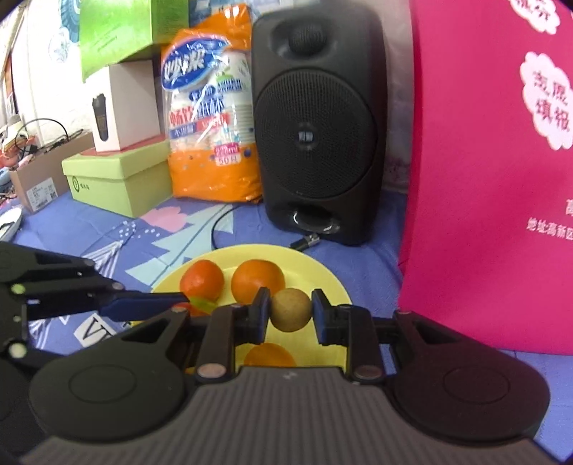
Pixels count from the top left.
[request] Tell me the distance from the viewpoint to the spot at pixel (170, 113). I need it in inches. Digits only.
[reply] 12.7
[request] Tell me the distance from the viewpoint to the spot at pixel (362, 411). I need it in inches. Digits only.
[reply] 1.7
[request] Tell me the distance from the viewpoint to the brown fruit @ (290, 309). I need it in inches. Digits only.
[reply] 4.7
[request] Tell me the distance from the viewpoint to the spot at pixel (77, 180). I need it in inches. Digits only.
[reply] 15.6
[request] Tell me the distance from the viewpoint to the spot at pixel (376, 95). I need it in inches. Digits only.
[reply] 7.2
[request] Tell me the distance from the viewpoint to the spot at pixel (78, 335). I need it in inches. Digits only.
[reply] 7.4
